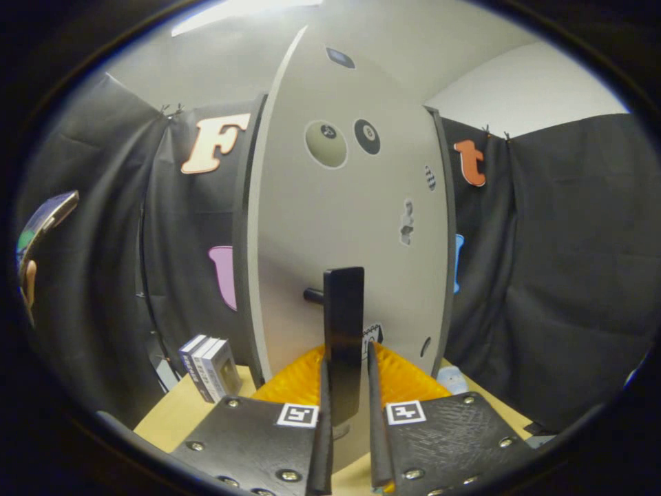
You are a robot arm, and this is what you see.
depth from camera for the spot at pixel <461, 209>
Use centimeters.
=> I'd say 99 cm.
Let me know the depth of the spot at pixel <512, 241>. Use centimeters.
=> The spot at pixel <512, 241> sits about 99 cm away.
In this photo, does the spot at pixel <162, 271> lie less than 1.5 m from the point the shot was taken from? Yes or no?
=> yes
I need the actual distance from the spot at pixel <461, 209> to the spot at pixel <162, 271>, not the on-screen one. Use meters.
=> I get 1.41 m.
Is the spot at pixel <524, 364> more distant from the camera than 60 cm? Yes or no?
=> yes
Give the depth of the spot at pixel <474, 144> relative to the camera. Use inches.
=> The spot at pixel <474, 144> sits about 38 in away.
